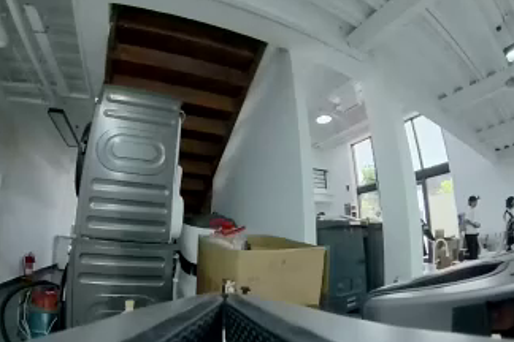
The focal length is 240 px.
How far away does the cardboard box sit from the point where this was shot? Measure in cm.

About 102.6 cm

How far away does the ribbed metal cabinet sit from the point where this was shot? Measure in cm.

About 111.1 cm

Can I get the width of the ribbed metal cabinet? Measure in cm.

About 46.4 cm

